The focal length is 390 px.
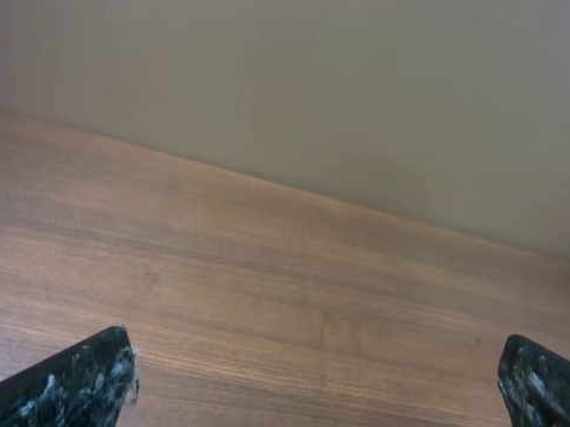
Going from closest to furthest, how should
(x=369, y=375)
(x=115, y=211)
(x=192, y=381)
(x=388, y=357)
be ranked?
1. (x=192, y=381)
2. (x=369, y=375)
3. (x=388, y=357)
4. (x=115, y=211)

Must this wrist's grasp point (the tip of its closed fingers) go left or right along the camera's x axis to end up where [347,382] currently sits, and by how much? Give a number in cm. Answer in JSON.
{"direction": "right", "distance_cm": 4.5}

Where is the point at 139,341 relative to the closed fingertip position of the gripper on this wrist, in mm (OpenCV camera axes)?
(-120, 65, 214)

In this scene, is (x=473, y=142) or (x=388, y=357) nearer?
(x=388, y=357)

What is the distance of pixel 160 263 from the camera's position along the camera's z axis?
393mm

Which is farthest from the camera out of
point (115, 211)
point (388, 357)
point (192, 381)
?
point (115, 211)

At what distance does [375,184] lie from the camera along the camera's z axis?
0.64 m

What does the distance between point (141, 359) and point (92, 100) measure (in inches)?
18.01

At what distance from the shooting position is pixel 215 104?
0.60 metres

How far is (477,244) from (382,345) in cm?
35.7

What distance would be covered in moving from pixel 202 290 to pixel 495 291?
39.5 cm

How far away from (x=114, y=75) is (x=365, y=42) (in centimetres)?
36.8

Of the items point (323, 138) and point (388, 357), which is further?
point (323, 138)

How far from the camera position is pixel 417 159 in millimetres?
613

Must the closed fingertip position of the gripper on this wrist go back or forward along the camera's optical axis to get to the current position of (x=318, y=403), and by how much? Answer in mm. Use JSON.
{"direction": "forward", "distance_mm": 200}

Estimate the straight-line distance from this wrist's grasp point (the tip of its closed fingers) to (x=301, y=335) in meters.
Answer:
0.27

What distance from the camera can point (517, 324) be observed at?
17.80 inches

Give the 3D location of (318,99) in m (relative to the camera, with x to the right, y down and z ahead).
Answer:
(0.052, -0.173, 0.581)

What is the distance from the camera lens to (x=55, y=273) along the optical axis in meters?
0.35

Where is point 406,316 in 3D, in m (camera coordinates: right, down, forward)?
(0.135, 0.113, 0.414)

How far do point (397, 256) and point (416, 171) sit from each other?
17.4 centimetres

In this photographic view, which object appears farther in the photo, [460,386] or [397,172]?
[397,172]

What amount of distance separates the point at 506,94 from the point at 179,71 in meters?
0.49

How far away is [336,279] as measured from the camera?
44.2cm

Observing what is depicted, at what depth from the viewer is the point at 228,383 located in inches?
11.56

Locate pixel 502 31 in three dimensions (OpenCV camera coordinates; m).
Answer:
(0.309, -0.259, 0.516)

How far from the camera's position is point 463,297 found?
475 mm
